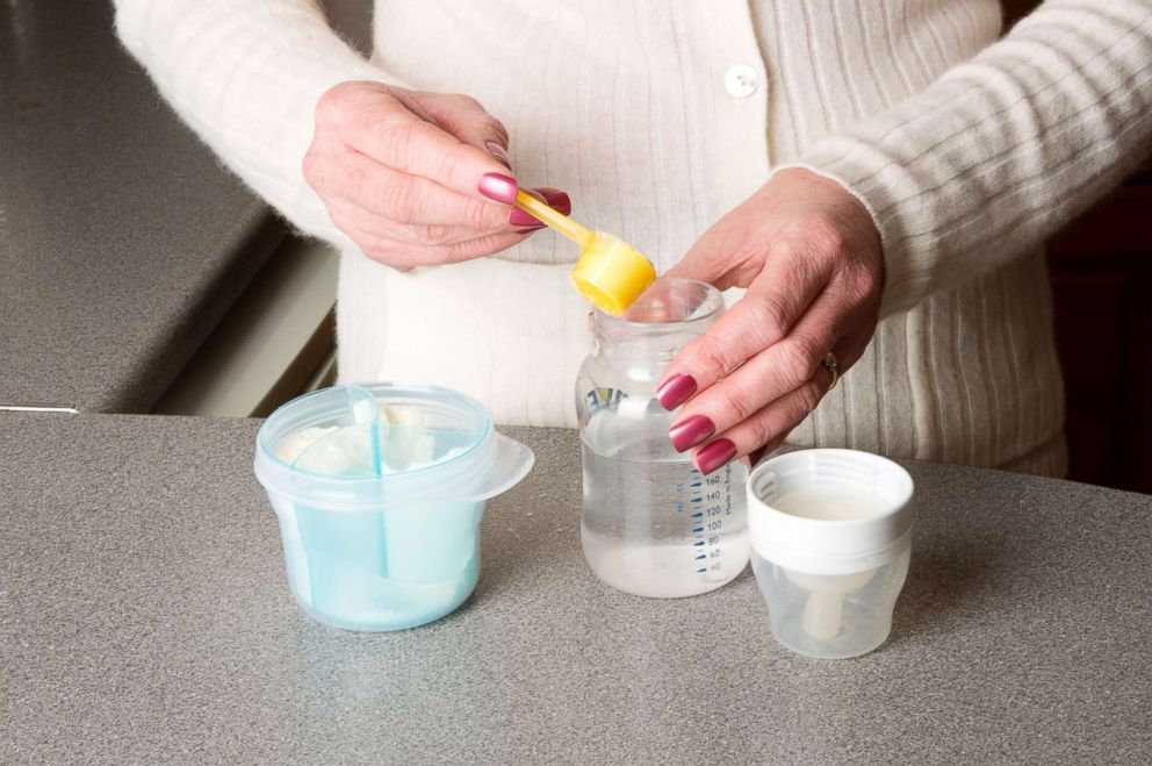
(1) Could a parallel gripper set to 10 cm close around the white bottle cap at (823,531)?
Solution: Yes.
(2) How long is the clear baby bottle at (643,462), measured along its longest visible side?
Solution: 12.6 cm.
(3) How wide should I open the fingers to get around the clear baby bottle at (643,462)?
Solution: My estimate is 6.7 cm.
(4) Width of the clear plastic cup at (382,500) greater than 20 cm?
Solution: No.
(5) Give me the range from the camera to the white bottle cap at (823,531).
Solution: Around 78.3 cm.
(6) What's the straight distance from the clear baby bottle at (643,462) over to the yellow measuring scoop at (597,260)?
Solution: 9.7 cm
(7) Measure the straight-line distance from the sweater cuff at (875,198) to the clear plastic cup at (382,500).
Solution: Somewhere around 25.5 cm.
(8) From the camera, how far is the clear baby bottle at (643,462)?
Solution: Roughly 87.4 cm.
